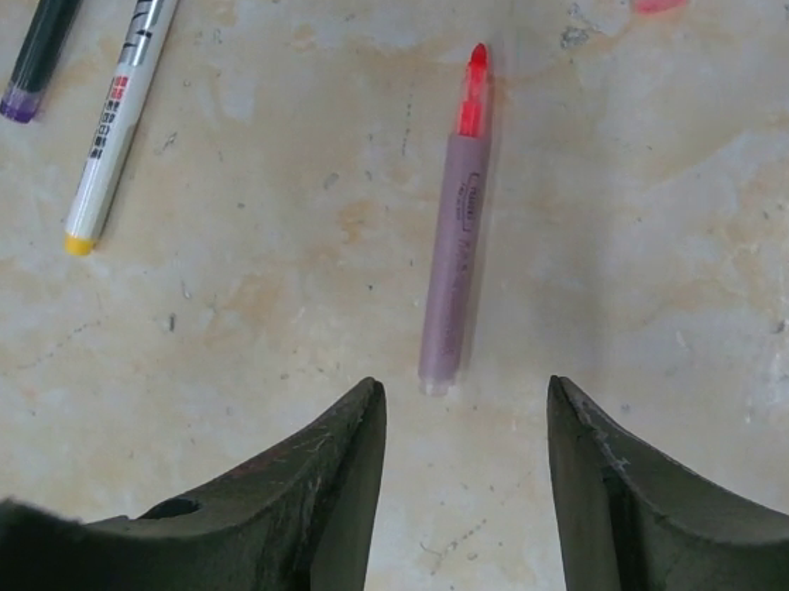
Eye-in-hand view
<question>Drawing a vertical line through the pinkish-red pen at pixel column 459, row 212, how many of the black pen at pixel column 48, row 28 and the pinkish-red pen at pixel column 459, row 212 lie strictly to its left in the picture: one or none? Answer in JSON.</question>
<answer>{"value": "one"}</answer>
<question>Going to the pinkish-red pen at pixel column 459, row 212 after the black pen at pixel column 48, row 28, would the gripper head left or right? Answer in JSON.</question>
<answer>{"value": "right"}</answer>
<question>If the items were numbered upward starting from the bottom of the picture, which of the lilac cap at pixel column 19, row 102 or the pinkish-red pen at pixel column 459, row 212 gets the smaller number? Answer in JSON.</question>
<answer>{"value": "the pinkish-red pen"}</answer>
